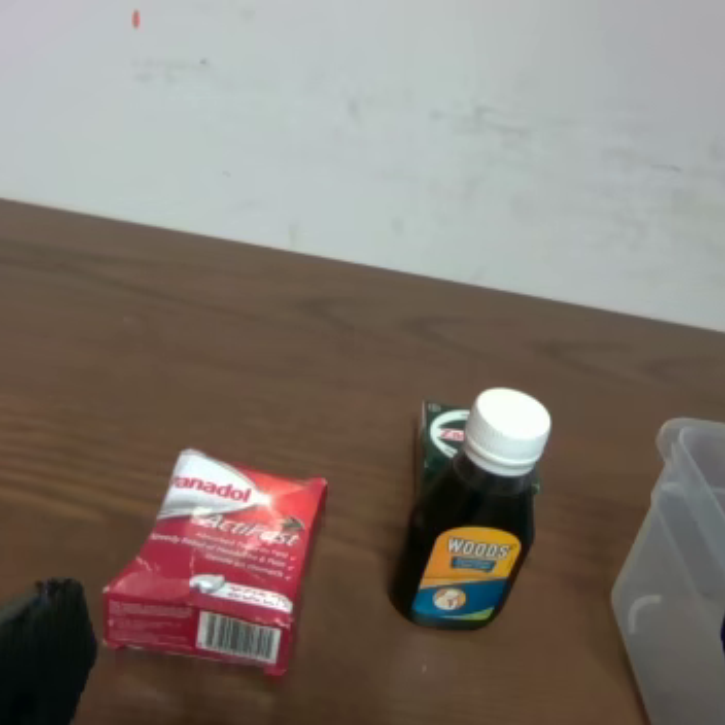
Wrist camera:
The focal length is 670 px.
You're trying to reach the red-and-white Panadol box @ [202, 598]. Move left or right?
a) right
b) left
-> b
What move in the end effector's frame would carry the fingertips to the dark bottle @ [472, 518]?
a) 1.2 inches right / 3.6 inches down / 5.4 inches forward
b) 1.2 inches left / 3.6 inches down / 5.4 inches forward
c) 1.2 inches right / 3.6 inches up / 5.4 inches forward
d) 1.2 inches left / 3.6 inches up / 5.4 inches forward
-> a
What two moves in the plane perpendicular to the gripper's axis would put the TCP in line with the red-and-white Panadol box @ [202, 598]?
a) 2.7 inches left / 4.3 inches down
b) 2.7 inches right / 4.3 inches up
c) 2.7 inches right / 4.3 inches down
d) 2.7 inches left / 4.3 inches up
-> a
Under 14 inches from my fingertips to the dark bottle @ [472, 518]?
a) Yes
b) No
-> a
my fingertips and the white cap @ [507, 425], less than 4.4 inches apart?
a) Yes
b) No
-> b
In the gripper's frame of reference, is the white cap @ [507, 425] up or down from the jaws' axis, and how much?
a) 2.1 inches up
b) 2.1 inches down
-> b
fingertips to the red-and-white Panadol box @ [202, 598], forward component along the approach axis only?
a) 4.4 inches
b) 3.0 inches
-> a
